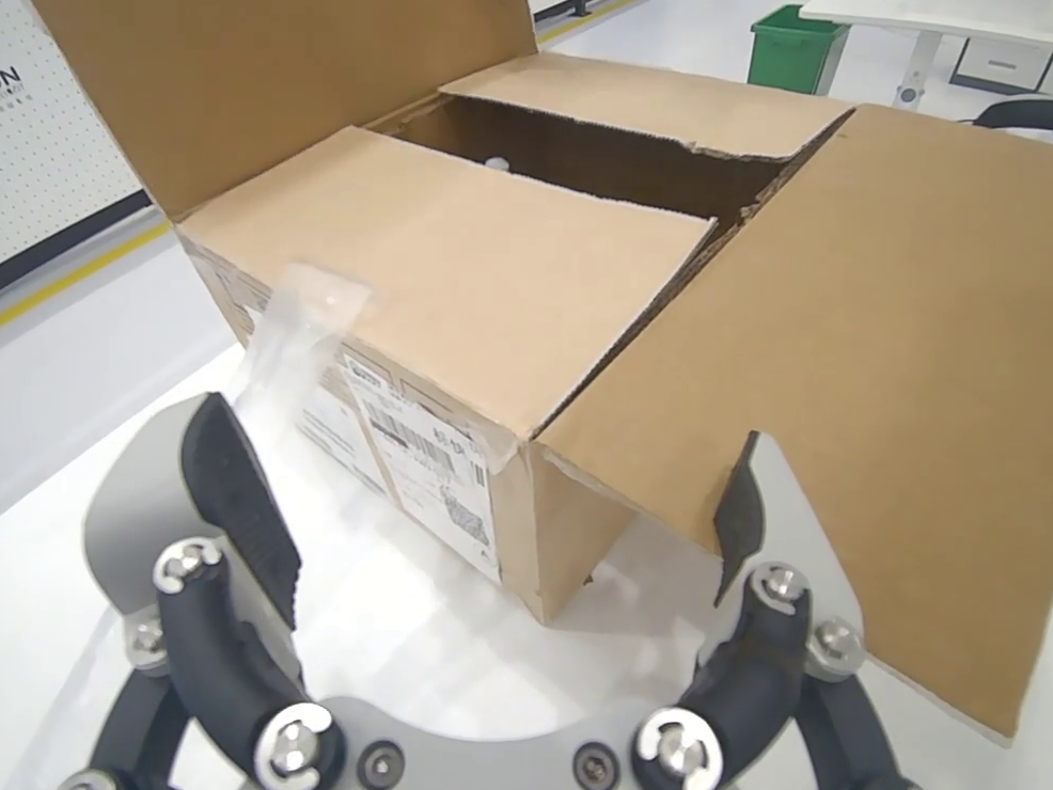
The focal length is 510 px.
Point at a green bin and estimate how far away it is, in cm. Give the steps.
Location: (797, 53)
Opposite edges: (752, 41), (840, 56)
Span in pixels = sqrt((840 - 752)**2 + (56 - 41)**2) = 89 px
Actual span ~ 27.4 cm
Depth = focal length * actual span / span in pixels = 510 * 27.4 / 89 = 157.0 cm
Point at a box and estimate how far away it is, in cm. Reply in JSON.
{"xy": [687, 265], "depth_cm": 18.6}
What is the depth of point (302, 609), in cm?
28.8
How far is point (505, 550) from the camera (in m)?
0.22
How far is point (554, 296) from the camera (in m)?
0.18
